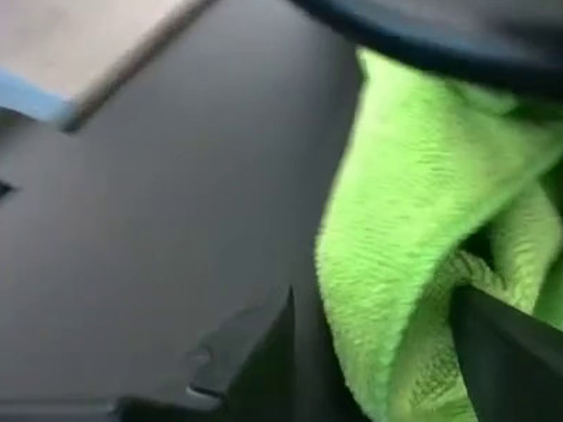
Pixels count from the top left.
* **greater camera distance (pixel x=484, y=331, pixel x=228, y=106):** pixel x=228, y=106
* **pixel x=103, y=335 ↔ pixel x=276, y=101 distance:** 99mm
* **z offset pixel x=276, y=101 from pixel x=103, y=335:** 42mm
* **pixel x=124, y=289 vs pixel x=531, y=303 nearer:** pixel x=531, y=303
* **pixel x=261, y=388 range from camera:** 74mm
* **pixel x=531, y=303 distance from pixel x=261, y=388:** 68mm
